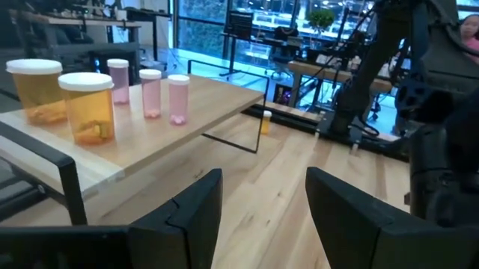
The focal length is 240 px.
Moving the white cap at pixel column 27, row 66 over to the small pink translucent pill bottle at pixel column 150, row 75 requires a horizontal shift in the frame to the right.
direction to move the white cap at pixel column 27, row 66 to reach the pink medicine bottle at pixel column 118, row 64, left or right: right
